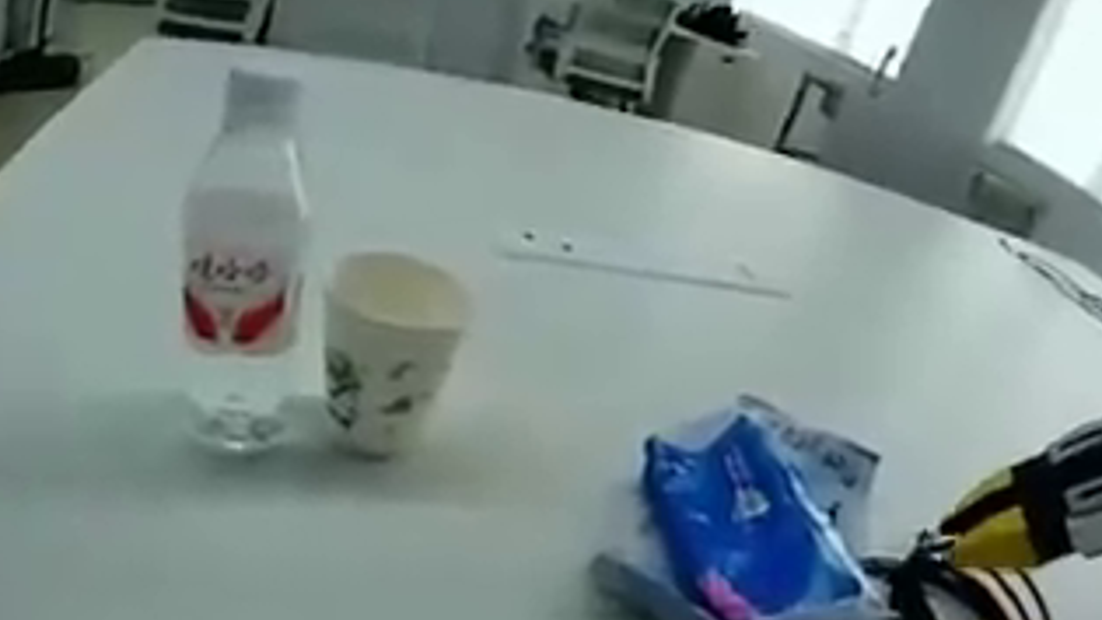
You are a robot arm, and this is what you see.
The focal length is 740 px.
How long is the paper cup in actual size?
0.095 metres
depth from camera for the blue plastic packet
0.349 metres
